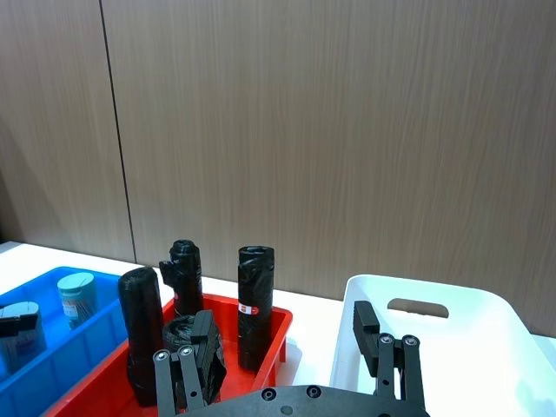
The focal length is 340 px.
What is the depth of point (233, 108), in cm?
57.2
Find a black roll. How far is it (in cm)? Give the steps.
Pixel: (255, 267)
Edge pixels: (239, 308), (271, 308)
Size in the image = 271 - 239 = 32 px
Actual size ≈ 4.1 cm
Depth = focal length · actual size / size in the image = 340 · 4.1 / 32 = 43.6 cm
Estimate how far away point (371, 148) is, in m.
0.52
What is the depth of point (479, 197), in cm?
49.2
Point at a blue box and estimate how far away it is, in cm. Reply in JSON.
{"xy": [74, 351], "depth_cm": 41.9}
